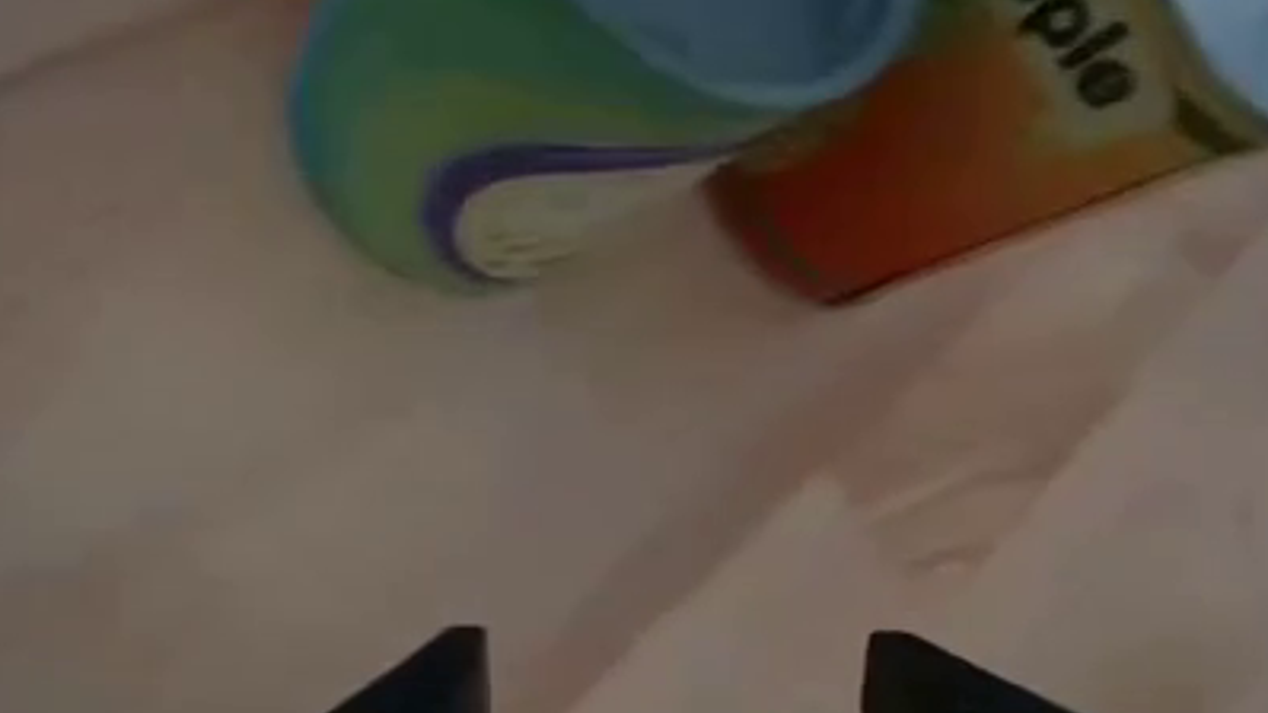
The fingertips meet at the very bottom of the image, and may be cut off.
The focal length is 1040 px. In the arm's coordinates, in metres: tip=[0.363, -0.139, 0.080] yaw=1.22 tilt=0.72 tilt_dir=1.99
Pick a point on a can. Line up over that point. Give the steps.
Can: pixel (1138, 49)
Going straight down, the gripper lands at: (406, 666)
Error right in the picture ≈ 0.063 m
Error up in the picture ≈ 0.083 m
Picture right, in the arm's axes = (cos(yaw), sin(yaw)) = (cos(1.22), sin(1.22)) = (0.344, 0.939)
Picture up, in the arm's axes = (-sin(yaw), cos(yaw)) = (-0.939, 0.344)
Move = error right * picture right + error up * picture up = 0.063 * (0.344, 0.939) + 0.083 * (-0.939, 0.344) = (-0.056, 0.088) m
Target = tip + move = (0.363, -0.139) + (-0.056, 0.088) = (0.307, -0.051) m
Length of the move = sqrt((-0.056)^2 + 0.088^2) = 0.104 m
Lined up before moving (within 0.02 m)? 0.104 >= 0.02, so no
